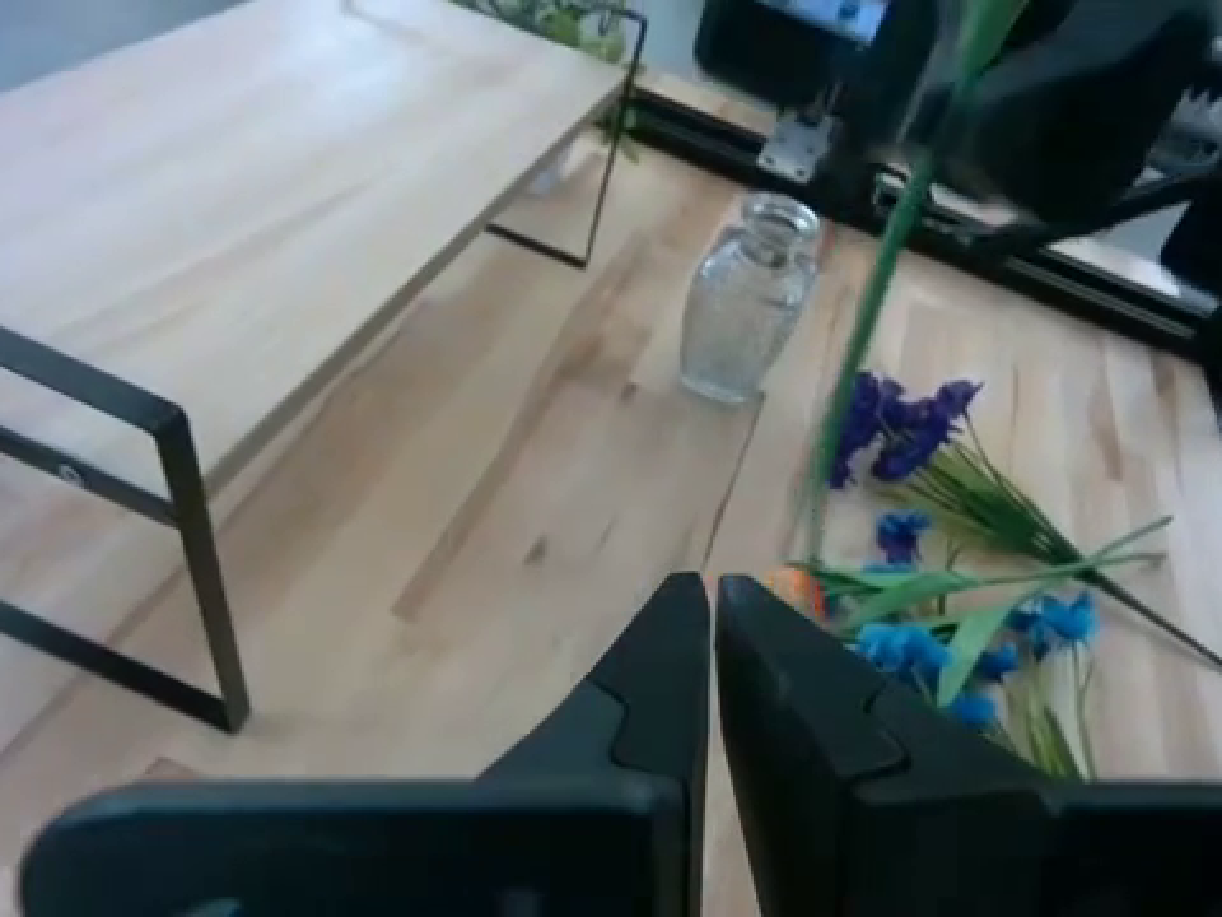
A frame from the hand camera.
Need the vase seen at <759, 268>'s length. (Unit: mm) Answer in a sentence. The estimate for the length of the vase seen at <759, 268> is 119 millimeters.
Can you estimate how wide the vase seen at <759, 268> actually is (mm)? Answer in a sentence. A grasp on the vase seen at <759, 268> requires a jaw opening of about 60 millimeters.
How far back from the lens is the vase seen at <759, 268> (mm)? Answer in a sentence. The camera's distance to the vase seen at <759, 268> comes out to 453 millimeters.
